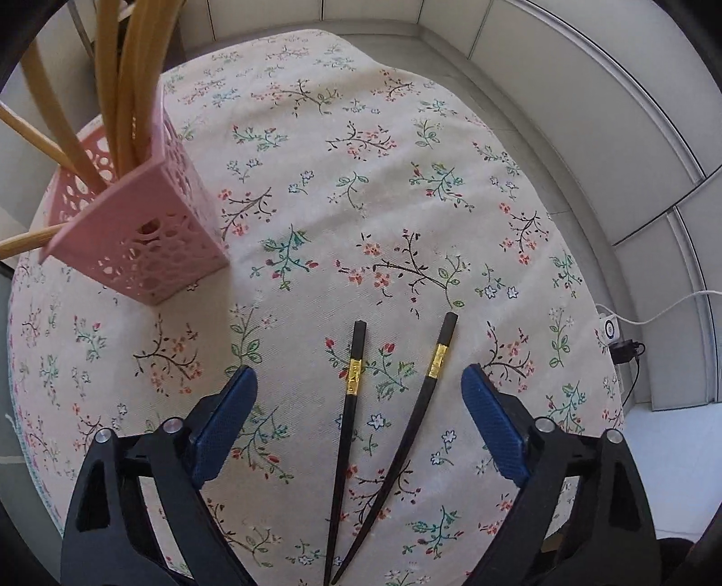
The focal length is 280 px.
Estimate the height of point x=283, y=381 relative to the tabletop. It's 0.0 inches up.
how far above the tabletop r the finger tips The tips are 0.9 inches up.
